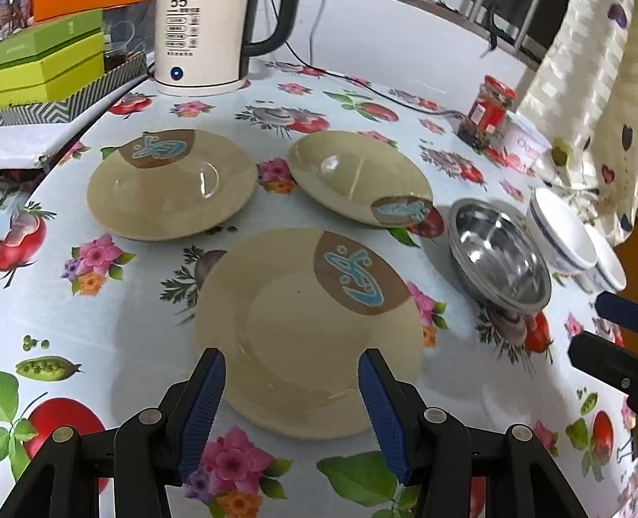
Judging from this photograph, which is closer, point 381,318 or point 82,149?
point 381,318

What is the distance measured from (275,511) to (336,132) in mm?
351

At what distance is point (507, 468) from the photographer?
5.5 cm

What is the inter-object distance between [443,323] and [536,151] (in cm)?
46.7

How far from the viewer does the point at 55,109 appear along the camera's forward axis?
0.884 ft

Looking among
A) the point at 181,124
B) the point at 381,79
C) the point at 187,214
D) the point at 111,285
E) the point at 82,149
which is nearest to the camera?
the point at 111,285

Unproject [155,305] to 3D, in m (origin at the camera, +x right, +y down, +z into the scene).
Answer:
(-0.107, 0.030, 0.182)

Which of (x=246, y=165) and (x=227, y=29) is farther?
(x=227, y=29)

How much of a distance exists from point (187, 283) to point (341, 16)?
66.5 centimetres

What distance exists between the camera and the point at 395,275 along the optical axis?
22.9 cm

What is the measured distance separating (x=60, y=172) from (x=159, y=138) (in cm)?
11.5

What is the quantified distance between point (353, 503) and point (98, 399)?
162 millimetres

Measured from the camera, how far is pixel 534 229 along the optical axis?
27.8cm

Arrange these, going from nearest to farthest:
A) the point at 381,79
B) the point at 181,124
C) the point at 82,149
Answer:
the point at 82,149 < the point at 181,124 < the point at 381,79

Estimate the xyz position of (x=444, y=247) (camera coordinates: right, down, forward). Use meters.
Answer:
(0.123, -0.012, 0.287)

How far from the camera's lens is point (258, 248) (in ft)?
0.707

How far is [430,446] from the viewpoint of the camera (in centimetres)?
6.8

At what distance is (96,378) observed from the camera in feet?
0.465

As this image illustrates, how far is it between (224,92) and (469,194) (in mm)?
366

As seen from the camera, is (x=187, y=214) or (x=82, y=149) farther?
(x=82, y=149)

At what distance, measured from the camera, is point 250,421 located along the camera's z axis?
0.510ft

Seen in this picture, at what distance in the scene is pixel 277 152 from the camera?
0.315 metres

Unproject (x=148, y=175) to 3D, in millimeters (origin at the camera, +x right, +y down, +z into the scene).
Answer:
(-152, -78, 242)
